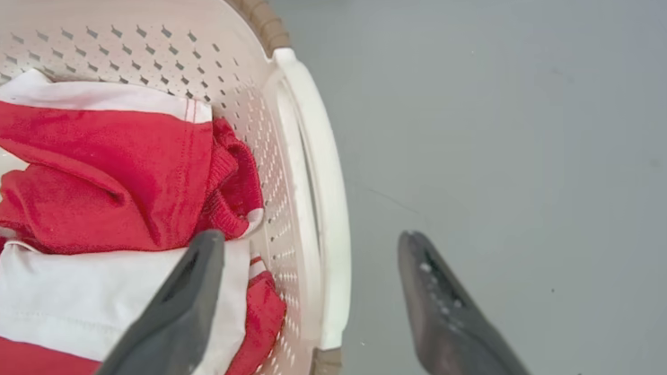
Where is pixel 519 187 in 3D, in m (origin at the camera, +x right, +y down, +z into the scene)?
(0.143, 0.000, 0.357)

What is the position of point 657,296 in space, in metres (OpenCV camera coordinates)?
(0.249, 0.084, 0.350)

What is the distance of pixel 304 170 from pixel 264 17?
0.246 ft

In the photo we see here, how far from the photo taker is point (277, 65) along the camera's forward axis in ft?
0.65

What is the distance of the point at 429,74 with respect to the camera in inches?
14.67

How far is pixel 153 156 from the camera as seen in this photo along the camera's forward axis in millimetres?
282

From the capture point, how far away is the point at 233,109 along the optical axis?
0.944 feet

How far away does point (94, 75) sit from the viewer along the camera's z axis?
0.935 ft

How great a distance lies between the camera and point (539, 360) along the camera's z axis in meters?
0.32

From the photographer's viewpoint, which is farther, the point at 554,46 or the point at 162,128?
the point at 554,46

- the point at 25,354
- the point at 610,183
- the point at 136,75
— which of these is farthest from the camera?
the point at 610,183

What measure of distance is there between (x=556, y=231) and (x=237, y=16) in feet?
0.92

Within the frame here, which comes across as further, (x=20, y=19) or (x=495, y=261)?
(x=495, y=261)

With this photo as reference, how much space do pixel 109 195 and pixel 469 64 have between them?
292mm

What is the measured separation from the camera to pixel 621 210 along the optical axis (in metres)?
0.36

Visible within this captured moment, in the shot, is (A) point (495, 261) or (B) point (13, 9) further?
(A) point (495, 261)

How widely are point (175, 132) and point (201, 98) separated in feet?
0.10

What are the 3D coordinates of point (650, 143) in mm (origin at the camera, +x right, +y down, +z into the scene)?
(261, -36, 384)

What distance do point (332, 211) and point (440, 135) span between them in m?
0.21

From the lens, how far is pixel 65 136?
0.899 ft

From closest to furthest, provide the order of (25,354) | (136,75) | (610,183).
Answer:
(25,354) < (136,75) < (610,183)

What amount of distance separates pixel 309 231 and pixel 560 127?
282mm

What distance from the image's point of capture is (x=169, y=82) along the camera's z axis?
0.949 ft
